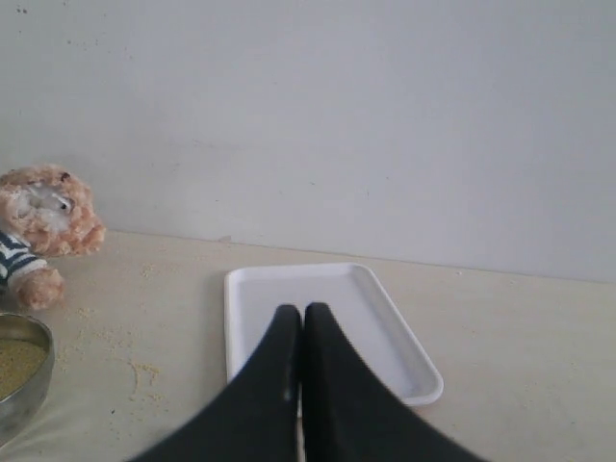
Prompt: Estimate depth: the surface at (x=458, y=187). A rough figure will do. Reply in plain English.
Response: The distance from the camera to the surface at (x=458, y=187) is 0.64 meters.

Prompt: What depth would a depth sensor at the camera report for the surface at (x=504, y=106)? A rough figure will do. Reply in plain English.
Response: The distance from the camera to the surface at (x=504, y=106) comes out to 0.59 meters.

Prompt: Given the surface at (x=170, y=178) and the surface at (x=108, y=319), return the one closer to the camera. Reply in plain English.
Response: Comparing the surface at (x=170, y=178) with the surface at (x=108, y=319), the nearer to the camera is the surface at (x=108, y=319).

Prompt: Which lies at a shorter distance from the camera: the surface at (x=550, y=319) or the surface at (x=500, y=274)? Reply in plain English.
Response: Between the surface at (x=500, y=274) and the surface at (x=550, y=319), the nearer to the camera turns out to be the surface at (x=550, y=319).

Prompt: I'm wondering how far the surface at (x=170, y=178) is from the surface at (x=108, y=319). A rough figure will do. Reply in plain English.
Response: The 3D distance between the surface at (x=108, y=319) and the surface at (x=170, y=178) comes to 0.24 meters.

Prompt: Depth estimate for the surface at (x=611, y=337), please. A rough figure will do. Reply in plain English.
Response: The camera is separated from the surface at (x=611, y=337) by 0.55 meters.

